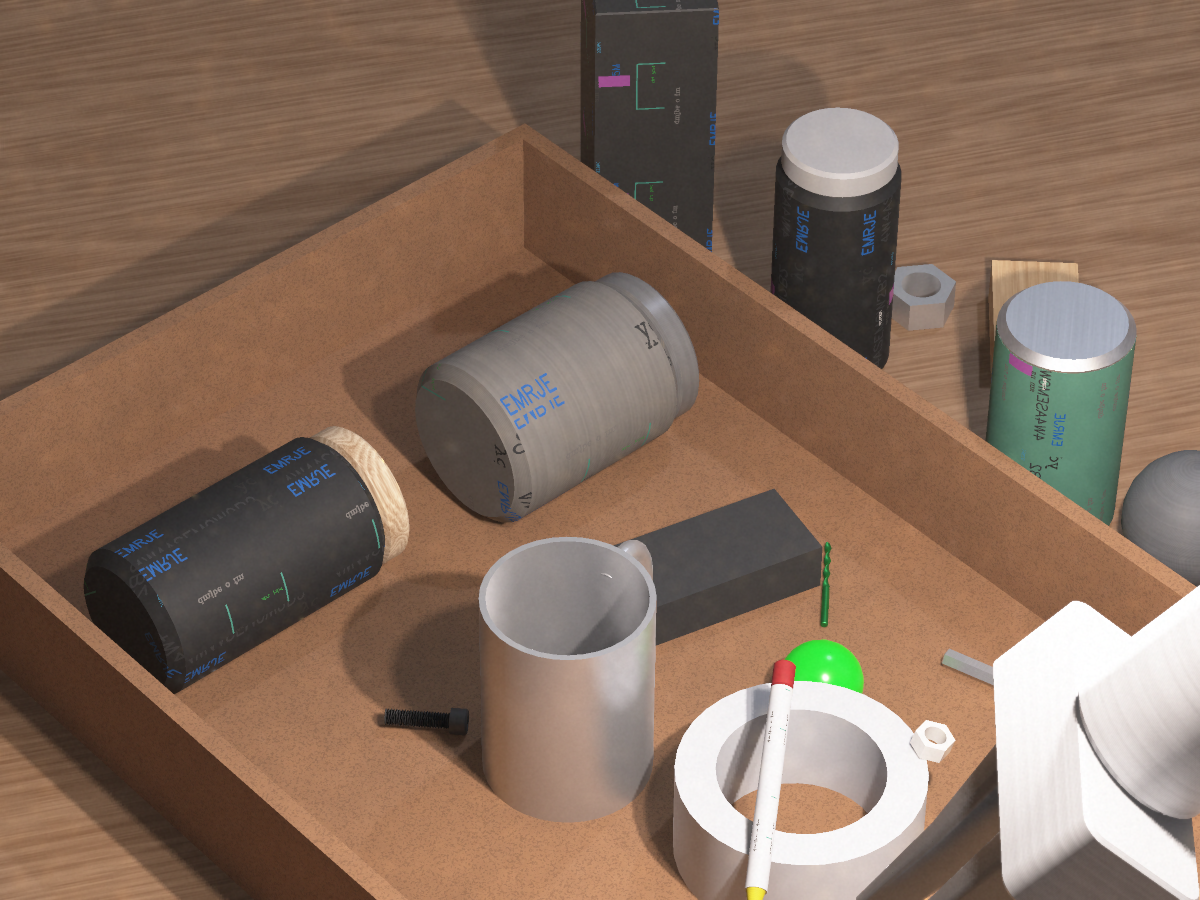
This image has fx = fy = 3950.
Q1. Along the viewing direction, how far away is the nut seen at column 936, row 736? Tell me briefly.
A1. Somewhere near 1.76 m.

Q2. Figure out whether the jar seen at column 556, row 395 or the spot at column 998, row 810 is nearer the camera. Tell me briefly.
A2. Looks like the spot at column 998, row 810.

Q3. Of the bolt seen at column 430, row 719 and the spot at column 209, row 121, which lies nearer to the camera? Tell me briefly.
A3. The bolt seen at column 430, row 719.

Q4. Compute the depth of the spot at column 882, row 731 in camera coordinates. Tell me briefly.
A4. Looks like 1.77 m.

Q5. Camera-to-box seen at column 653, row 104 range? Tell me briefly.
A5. Looks like 2.01 m.

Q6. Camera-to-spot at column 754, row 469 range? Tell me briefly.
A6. Maybe 1.97 m.

